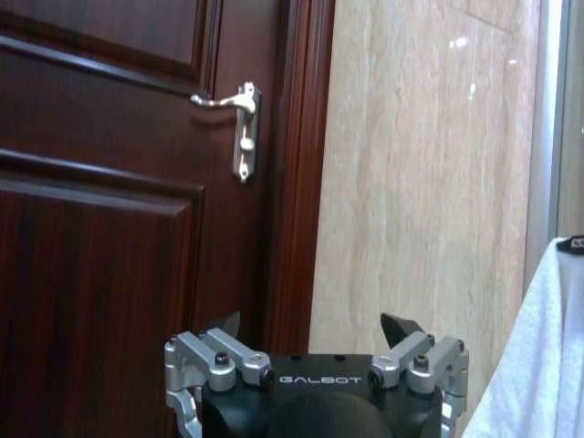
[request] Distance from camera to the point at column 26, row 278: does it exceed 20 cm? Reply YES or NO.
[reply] YES
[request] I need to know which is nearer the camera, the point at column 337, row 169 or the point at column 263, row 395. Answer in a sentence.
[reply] The point at column 263, row 395 is closer to the camera.
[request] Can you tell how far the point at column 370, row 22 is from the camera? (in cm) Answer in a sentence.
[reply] It's about 54.3 cm away.
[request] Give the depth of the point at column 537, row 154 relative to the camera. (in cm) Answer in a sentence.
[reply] Its depth is about 65.0 cm.
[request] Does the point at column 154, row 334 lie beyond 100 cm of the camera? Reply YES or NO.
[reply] NO
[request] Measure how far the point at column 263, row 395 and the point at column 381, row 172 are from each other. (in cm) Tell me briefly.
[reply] 47.5 cm
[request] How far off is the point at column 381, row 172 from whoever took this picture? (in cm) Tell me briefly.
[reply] About 54.7 cm.
